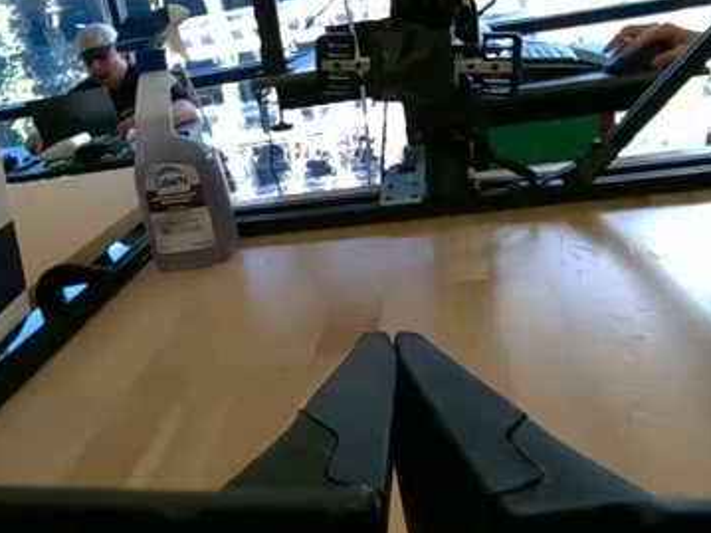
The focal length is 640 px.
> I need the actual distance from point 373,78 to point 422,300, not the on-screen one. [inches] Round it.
8 in
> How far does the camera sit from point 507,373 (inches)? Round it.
17 in
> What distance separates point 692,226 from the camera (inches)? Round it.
24 in
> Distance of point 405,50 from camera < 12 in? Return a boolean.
False
